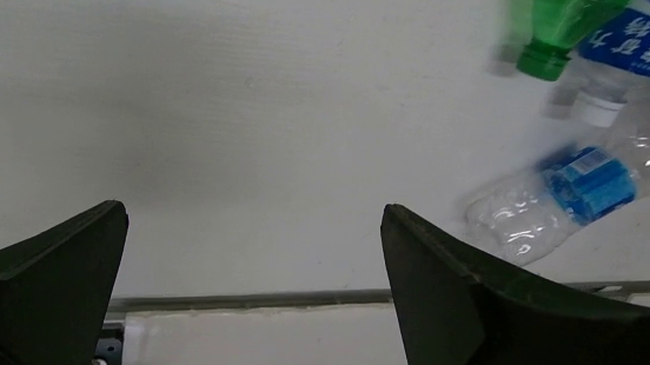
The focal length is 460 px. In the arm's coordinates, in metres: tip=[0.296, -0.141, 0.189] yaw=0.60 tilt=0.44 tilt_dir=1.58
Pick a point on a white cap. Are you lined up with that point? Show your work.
White cap: pixel (599, 112)
Spot straight below the gripper: (191, 53)
Gap right in the picture ≈ 0.300 m
Gap up in the picture ≈ -0.055 m
Picture right, in the arm's axes = (cos(yaw), sin(yaw)) = (cos(0.60), sin(0.60)) = (0.825, 0.565)
Picture up, in the arm's axes = (-sin(yaw), cos(yaw)) = (-0.565, 0.825)
Move = gap right × picture right + gap up × picture up = 0.300 × (0.825, 0.565) + (-0.055) × (-0.565, 0.825) = (0.279, 0.124) m
Goal = tip + move = (0.296, -0.141) + (0.279, 0.124) = (0.575, -0.017) m
Distance to move = √(0.279² + 0.124²) = 0.305 m
Lined up (within 0.02 m)? 0.305 ≥ 0.02, so no
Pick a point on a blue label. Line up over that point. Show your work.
Blue label: pixel (589, 183)
Spot straight below the gripper: (191, 53)
Gap right in the picture ≈ 0.310 m
Gap up in the picture ≈ -0.117 m
Picture right, in the arm's axes = (cos(yaw), sin(yaw)) = (cos(0.60), sin(0.60)) = (0.825, 0.565)
Picture up, in the arm's axes = (-sin(yaw), cos(yaw)) = (-0.565, 0.825)
Move = gap right × picture right + gap up × picture up = 0.310 × (0.825, 0.565) + (-0.117) × (-0.565, 0.825) = (0.322, 0.079) m
Goal = tip + move = (0.296, -0.141) + (0.322, 0.079) = (0.618, -0.062) m
Distance to move = √(0.322² + 0.079²) = 0.332 m
Already lined up (within 0.02 m)? 0.332 ≥ 0.02, so no
